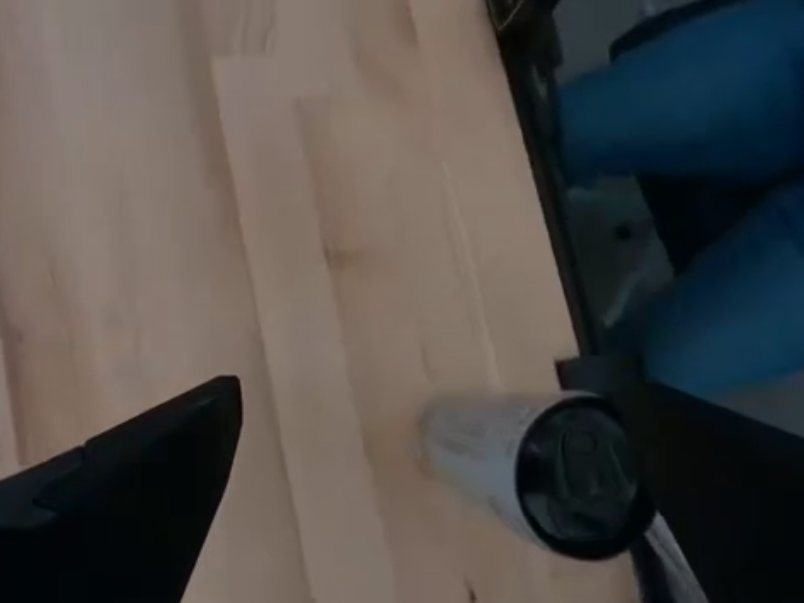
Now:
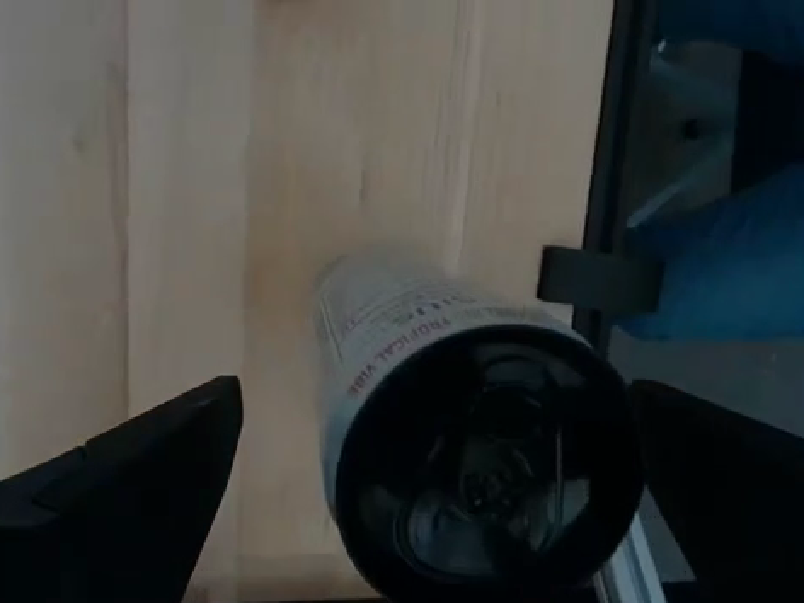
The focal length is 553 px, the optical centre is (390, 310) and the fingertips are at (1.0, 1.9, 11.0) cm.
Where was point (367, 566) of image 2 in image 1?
[551, 545]
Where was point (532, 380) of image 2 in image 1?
[586, 424]
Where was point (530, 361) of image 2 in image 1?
[582, 416]
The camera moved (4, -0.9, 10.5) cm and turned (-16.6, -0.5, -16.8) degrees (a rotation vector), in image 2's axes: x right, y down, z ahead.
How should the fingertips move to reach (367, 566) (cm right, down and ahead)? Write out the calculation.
Match in image 1: (551, 545)
Lens distortion: small
With the camera's turn undone = (551, 545) rotated by (16.6, 0.5, 16.8) degrees = (496, 408)
Parallax in y = 408 − 566 = -158 px
Pixels from centre = 408 − 310 = 98 px
Depth = (focal length × move down − pixels from centre × move ahead) / parallax = (553 × (-0.9) − 98 × 10.5) / (-158) = (-497.7 − 1029) / (-158) = -1526.7 / (-158) = 9.7 cm
Right of the camera = (x − centre x) × depth / focal length = (367 − 390) × 9.7 / 553 = -0.4 cm
Down from the camera = (y − centre y) × depth / focal length = (566 − 310) × 9.7 / 553 = 4.5 cm
Offset = (right, down, depth) − fingertips = (-0.4, 4.5, 9.7) − (1.0, 1.9, 11.0) = (-1.4, 2.6, -1.3) cm
Between the fingers? no
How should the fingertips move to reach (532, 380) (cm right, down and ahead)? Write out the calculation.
Match in image 1: (586, 424)
Lens distortion: too large to triangulate
Estimated depth ≈ 9.4 cm
Right of the camera = (x − centre x) × depth / focal length = (532 − 390) × 9.4 / 553 = 2.4 cm
Down from the camera = (y − centre y) × depth / focal length = (380 − 310) × 9.4 / 553 = 1.2 cm
Offset = (right, down, depth) − fingertips = (2.4, 1.2, 9.4) − (1.0, 1.9, 11.0) = (1.4, -0.7, -1.6) cm
Between the fingers? maybe
